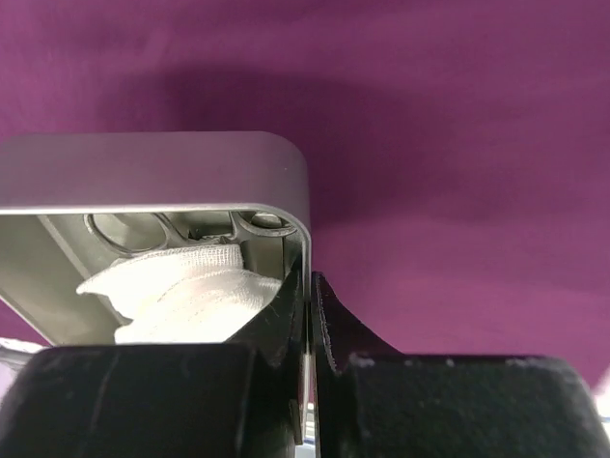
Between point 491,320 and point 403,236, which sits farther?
point 491,320

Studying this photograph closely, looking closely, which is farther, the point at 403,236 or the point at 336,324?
the point at 403,236

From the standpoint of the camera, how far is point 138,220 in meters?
0.147

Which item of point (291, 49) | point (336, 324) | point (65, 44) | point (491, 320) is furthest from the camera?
point (491, 320)

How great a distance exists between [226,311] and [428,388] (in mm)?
118

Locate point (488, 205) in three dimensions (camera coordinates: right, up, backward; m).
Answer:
(0.065, 0.008, -0.134)

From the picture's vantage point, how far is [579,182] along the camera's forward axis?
0.387 ft

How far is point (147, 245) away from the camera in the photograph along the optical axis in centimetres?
15.6

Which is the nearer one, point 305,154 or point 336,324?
point 336,324

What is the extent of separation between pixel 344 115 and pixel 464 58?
0.039 metres

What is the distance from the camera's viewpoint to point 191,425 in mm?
30

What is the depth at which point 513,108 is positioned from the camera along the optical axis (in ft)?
0.354

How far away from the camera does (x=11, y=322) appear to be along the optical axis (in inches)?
15.83

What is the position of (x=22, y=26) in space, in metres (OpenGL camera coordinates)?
(-0.098, 0.070, -0.134)

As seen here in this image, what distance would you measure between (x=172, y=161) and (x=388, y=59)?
0.068m

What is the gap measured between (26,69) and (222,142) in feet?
0.311

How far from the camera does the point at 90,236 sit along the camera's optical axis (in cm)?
15.3

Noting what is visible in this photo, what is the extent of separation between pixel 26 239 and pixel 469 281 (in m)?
0.177

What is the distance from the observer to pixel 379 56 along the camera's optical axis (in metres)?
0.108

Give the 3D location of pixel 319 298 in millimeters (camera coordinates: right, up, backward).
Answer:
(4, -20, -112)

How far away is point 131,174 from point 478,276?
139 mm

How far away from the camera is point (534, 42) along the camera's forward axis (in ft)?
0.312

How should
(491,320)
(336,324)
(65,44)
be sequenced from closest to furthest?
(336,324)
(65,44)
(491,320)
